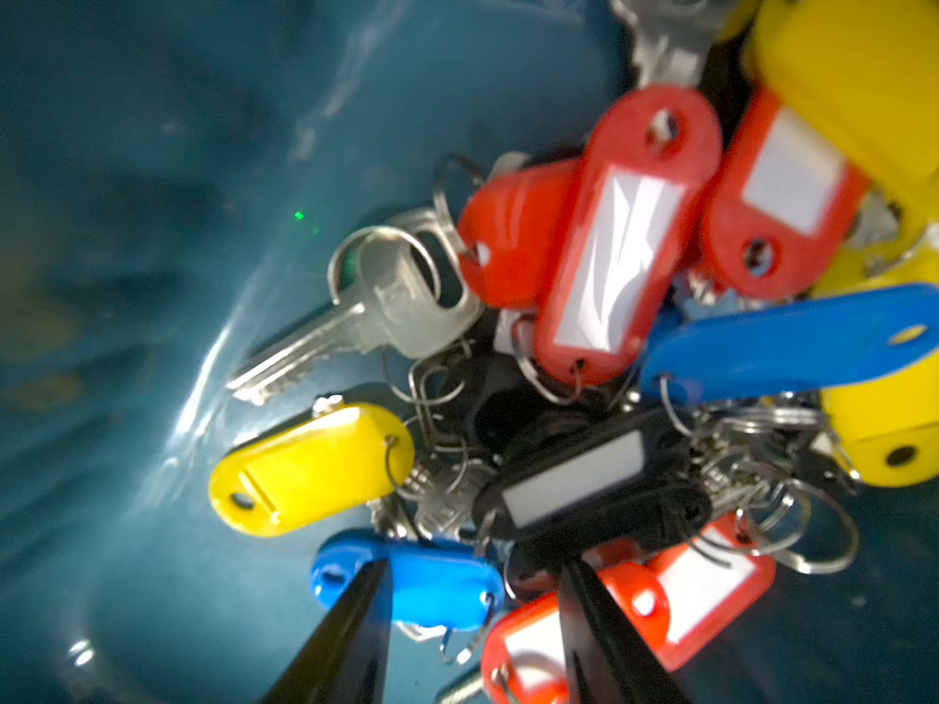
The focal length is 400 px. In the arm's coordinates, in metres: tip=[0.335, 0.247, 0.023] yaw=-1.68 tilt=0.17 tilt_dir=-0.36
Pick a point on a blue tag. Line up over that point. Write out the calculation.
Blue tag: at (427, 585)
Where the gripper would land: (489, 576)
Error right in the image ≈ -0.015 m
Error up in the image ≈ -0.003 m
Image right, in the arm's axes = (cos(yaw), sin(yaw)) = (cos(-1.68), sin(-1.68)) = (-0.109, -0.994)
Image up, in the arm's axes = (-sin(yaw), cos(yaw)) = (0.994, -0.109)
Move = error right * image right + error up * image up = -0.015 * (-0.109, -0.994) + (-0.003) * (0.994, -0.109) = (-0.001, 0.015) m
Goal = tip + move = (0.335, 0.247) + (-0.001, 0.015) = (0.334, 0.262) m
Length of the move = sqrt((-0.001)^2 + 0.015^2) = 0.015 m
Lined up already (within 0.02 m)? 0.015 < 0.02, so yes
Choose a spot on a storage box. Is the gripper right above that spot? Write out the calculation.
Storage box: at (93, 305)
Where the gripper would land: (489, 576)
Error right in the image ≈ -0.059 m
Error up in the image ≈ 0.065 m
Image right, in the arm's axes = (cos(yaw), sin(yaw)) = (cos(-1.68), sin(-1.68)) = (-0.109, -0.994)
Image up, in the arm's axes = (-sin(yaw), cos(yaw)) = (0.994, -0.109)
Move = error right * image right + error up * image up = -0.059 * (-0.109, -0.994) + 0.065 * (0.994, -0.109) = (0.071, 0.052) m
Goal = tip + move = (0.335, 0.247) + (0.071, 0.052) = (0.406, 0.299) m
Length of the move = sqrt(0.071^2 + 0.052^2) = 0.088 m
Lined up (within 0.02 m)? 0.088 >= 0.02, so no
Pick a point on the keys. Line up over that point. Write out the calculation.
Keys: at (610, 274)
Where the gripper would land: (489, 576)
Error right in the image ≈ 0.019 m
Error up in the image ≈ 0.068 m
Image right, in the arm's axes = (cos(yaw), sin(yaw)) = (cos(-1.68), sin(-1.68)) = (-0.109, -0.994)
Image up, in the arm's axes = (-sin(yaw), cos(yaw)) = (0.994, -0.109)
Move = error right * image right + error up * image up = 0.019 * (-0.109, -0.994) + 0.068 * (0.994, -0.109) = (0.066, -0.026) m
Goal = tip + move = (0.335, 0.247) + (0.066, -0.026) = (0.401, 0.221) m
Length of the move = sqrt(0.066^2 + (-0.026)^2) = 0.071 m
Lined up already (within 0.02 m)? 0.071 >= 0.02, so no
